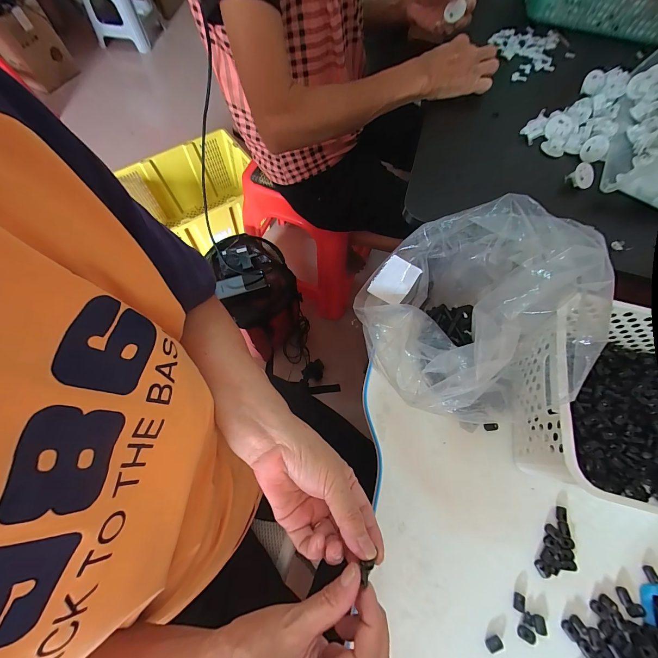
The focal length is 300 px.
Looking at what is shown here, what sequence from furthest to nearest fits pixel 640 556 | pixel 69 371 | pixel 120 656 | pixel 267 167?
pixel 267 167 > pixel 640 556 > pixel 120 656 > pixel 69 371

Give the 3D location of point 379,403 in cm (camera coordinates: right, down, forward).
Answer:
(6.6, 9.8, 39.7)

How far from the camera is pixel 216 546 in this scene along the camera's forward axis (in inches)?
12.94

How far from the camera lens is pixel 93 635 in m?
0.193

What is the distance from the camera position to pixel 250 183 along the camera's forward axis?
2.547 ft

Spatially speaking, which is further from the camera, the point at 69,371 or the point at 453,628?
the point at 453,628

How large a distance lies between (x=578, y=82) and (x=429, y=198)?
0.337 m

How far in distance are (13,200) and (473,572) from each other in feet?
1.589

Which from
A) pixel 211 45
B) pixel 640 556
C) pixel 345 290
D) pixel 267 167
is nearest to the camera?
pixel 640 556

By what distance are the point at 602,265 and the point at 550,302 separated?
0.041m

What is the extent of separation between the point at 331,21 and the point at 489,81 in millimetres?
280

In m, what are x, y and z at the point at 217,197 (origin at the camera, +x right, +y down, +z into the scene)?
(-0.499, -0.586, 1.353)

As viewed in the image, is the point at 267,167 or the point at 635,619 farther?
the point at 267,167

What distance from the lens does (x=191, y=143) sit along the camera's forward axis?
1155mm

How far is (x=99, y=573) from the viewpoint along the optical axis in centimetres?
18.5

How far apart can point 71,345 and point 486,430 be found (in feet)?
1.402

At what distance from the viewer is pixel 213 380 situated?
288 mm

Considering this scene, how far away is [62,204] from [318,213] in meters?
0.608

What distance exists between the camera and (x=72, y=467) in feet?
0.544

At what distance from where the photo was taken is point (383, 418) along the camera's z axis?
39.3 cm

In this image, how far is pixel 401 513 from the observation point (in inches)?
13.84

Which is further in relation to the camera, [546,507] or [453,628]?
[546,507]

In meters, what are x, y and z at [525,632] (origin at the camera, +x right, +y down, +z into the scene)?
(0.201, 0.312, 0.312)
